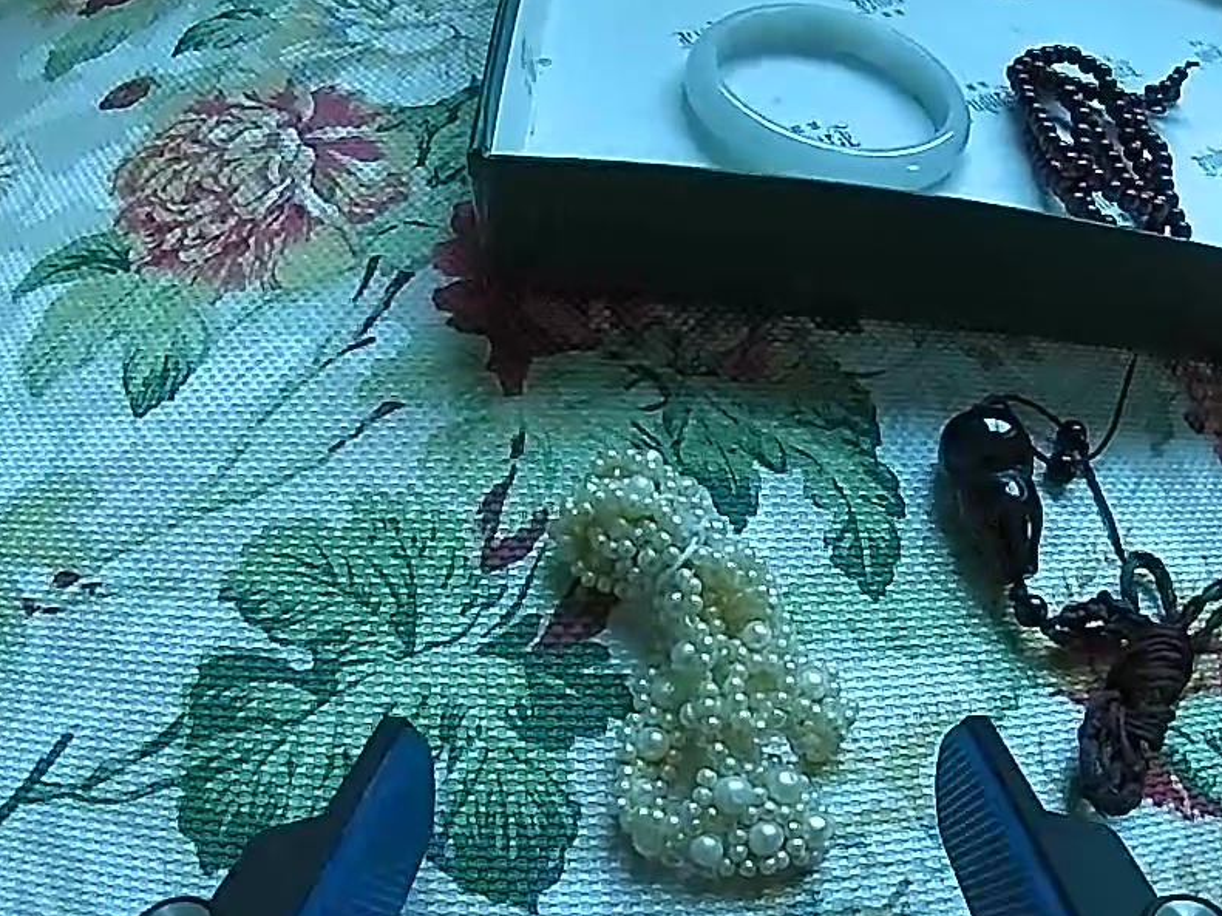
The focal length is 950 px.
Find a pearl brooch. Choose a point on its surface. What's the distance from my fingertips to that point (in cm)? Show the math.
Where the fingertips would meet: at (683, 747), depth ≈ 13.1 cm
Pearl brooch: at (743, 717), depth ≈ 12.7 cm
Forward = object depth - fingertip depth = 12.7 - 13.1 = -0.4 cm
Right of the fingertips ≈ 0.8 cm
Down from the fingertips ≈ -0.5 cm
Distance = √(forward² + right² + down²) = √((-0.4)² + 0.8² + (-0.5)²) = 1.0 cm
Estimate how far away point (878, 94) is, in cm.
22.2
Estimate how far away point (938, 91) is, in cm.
21.6
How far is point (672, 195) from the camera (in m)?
0.154
